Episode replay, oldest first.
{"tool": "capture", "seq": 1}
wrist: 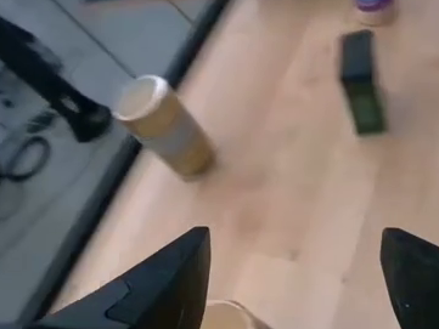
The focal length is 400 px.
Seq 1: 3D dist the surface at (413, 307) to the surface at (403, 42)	41.6cm
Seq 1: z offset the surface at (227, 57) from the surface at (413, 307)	47.3cm
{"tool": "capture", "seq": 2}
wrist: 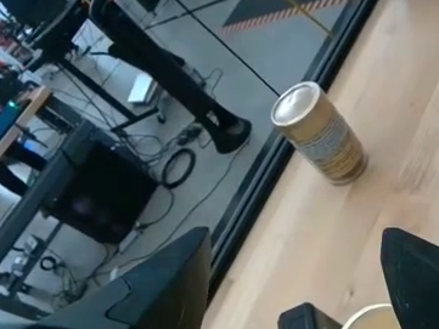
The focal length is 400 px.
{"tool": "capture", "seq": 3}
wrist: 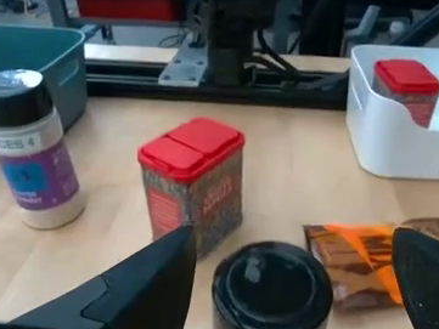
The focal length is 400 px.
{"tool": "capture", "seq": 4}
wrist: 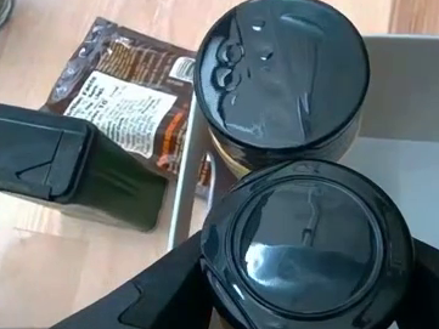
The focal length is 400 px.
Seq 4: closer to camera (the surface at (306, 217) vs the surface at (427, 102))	the surface at (306, 217)
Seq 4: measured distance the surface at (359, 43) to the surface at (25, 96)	21.9cm
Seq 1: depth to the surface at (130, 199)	48.2cm
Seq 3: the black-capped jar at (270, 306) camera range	13.1cm
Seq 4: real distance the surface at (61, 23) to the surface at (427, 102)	22.3cm
